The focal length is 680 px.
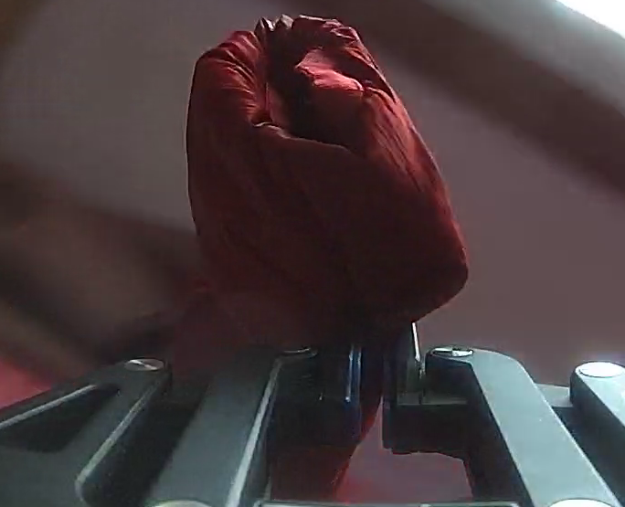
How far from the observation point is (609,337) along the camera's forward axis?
2.205ft

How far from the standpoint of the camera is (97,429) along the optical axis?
82mm

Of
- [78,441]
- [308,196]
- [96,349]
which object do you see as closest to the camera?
[78,441]

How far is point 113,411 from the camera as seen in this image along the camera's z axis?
0.280 feet

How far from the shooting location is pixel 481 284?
0.690 meters

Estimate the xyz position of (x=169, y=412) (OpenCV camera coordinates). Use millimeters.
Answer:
(-19, 21, 90)

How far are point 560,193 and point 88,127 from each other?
51.9 centimetres

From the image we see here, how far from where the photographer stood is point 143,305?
1.879ft

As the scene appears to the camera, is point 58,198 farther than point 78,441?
Yes

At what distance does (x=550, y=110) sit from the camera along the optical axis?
2.105ft

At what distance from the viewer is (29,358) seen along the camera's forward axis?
50.6cm

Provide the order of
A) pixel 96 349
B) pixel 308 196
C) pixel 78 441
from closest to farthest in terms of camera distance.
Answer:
pixel 78 441 → pixel 308 196 → pixel 96 349

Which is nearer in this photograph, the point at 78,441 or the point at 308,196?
the point at 78,441

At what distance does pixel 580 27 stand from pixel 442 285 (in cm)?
64.9

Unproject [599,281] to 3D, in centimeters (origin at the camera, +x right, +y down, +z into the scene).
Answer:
(29.1, 3.3, 66.4)

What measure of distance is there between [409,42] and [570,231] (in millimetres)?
250

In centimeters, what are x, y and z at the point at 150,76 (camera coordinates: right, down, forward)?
(-18.0, -18.9, 72.5)

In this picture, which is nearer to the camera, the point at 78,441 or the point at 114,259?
the point at 78,441

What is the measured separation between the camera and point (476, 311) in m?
0.696

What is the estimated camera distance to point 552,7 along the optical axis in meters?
0.678

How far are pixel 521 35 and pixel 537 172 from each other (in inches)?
5.48

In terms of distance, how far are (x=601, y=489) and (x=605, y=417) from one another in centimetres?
1.6
